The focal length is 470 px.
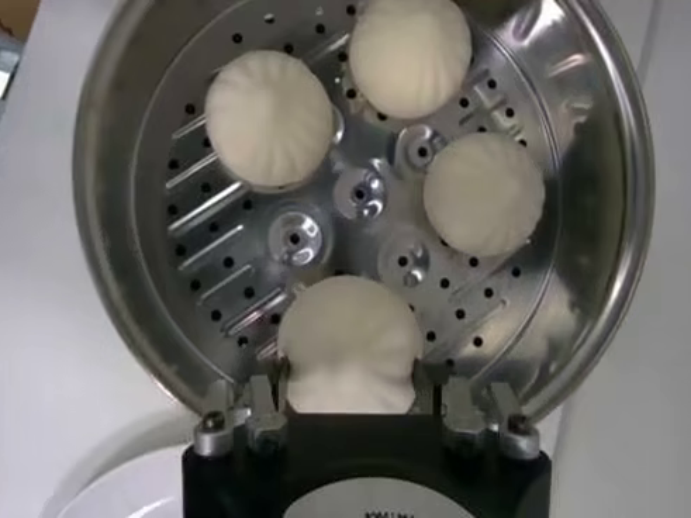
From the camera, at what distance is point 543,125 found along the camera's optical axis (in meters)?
0.31

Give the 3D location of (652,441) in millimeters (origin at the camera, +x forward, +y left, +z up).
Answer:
(402, -261, -155)

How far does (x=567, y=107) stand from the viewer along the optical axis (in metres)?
0.29

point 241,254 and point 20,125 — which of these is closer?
point 241,254

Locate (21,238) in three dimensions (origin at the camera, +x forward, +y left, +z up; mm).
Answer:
(405, 290, 18)

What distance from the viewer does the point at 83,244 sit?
0.21 m

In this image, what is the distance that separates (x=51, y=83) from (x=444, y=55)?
36.3 cm

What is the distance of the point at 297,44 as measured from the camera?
29.7cm

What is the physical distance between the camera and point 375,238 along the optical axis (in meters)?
0.30

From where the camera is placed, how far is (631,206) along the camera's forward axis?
0.26m

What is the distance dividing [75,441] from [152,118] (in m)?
0.30

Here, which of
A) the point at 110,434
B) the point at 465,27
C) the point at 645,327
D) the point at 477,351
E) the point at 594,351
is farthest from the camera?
the point at 645,327

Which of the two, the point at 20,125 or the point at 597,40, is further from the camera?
the point at 20,125

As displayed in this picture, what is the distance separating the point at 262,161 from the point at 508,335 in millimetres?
196

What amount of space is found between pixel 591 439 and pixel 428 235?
0.31 metres

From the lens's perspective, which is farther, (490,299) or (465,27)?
(490,299)

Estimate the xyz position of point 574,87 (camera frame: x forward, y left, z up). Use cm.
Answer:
(28.0, -13.5, 10.1)

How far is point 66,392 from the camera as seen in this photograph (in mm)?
401

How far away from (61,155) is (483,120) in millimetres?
367

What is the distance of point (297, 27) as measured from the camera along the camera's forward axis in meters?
0.30

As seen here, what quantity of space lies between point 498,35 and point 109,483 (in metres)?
0.45

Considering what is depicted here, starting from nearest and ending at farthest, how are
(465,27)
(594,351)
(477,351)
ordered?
(594,351) < (465,27) < (477,351)

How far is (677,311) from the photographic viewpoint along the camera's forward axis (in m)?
0.41
